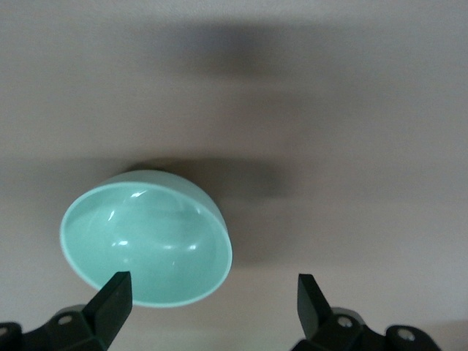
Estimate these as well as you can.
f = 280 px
How far to the side of the end effector does the pale green bowl at (148, 223) lie? Round it. -> 0.07 meters to the left.
What's the approach-axis offset to the pale green bowl at (148, 223) from the fingertips? Round it. -> 0.11 meters.
